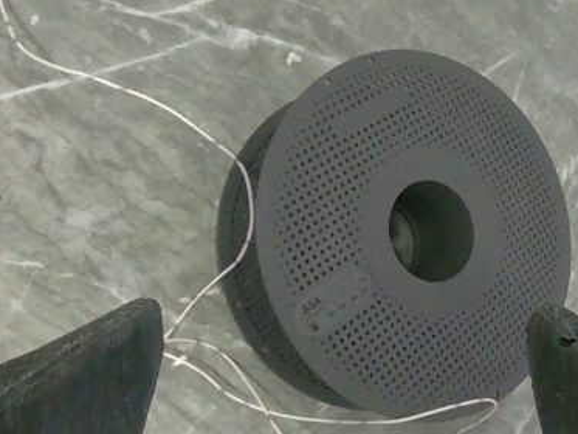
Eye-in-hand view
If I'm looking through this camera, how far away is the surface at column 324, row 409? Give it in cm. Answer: Close to 38.8cm.
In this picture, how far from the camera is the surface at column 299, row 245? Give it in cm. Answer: The camera is 32.4cm from the surface at column 299, row 245.
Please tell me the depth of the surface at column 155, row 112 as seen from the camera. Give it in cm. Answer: Estimated at 37.6cm.
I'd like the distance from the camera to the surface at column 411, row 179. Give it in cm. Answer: 35.4cm from the camera.
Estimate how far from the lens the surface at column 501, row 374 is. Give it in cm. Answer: 35.8cm, roughly.
